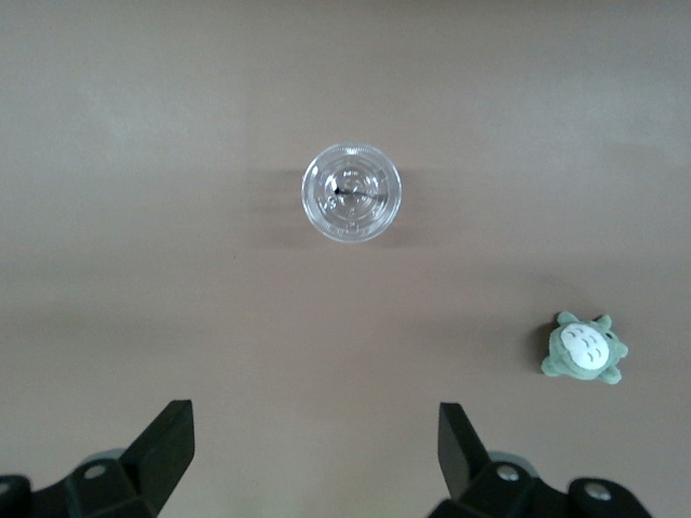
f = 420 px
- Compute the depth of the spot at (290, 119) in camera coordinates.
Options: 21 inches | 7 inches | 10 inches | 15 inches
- 21 inches
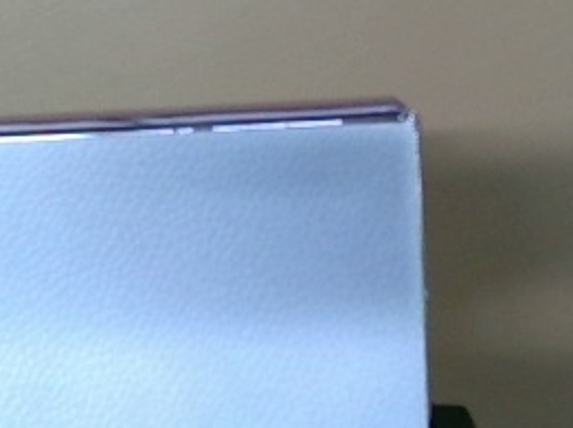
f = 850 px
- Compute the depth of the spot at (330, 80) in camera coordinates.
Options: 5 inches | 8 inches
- 8 inches
